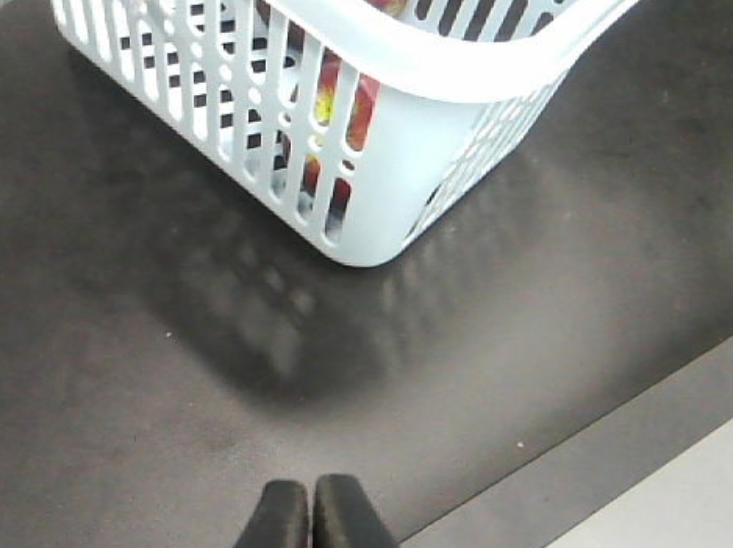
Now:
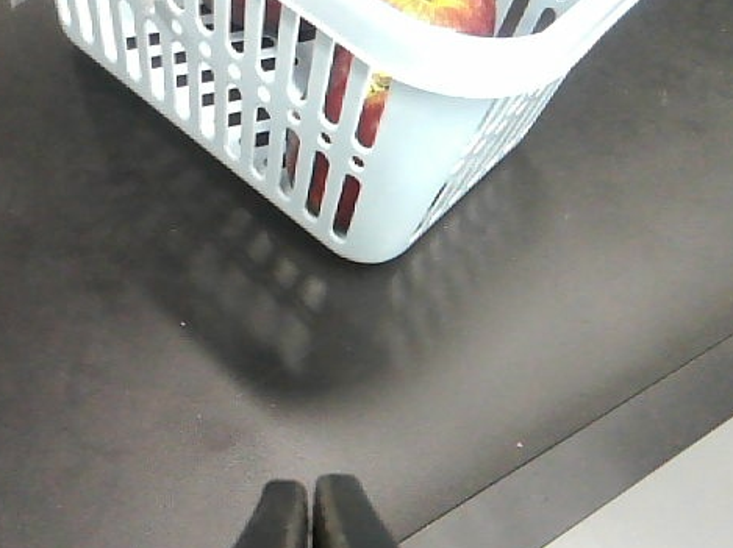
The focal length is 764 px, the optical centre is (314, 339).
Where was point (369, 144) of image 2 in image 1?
[359, 148]
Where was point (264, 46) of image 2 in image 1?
[255, 47]
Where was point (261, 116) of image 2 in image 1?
[253, 118]
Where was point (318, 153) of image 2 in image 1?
[308, 156]
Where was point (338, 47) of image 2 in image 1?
[326, 50]
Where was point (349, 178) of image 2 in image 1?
[339, 182]
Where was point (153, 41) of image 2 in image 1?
[146, 41]
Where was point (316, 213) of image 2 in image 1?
[307, 216]
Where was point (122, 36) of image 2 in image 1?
[116, 36]
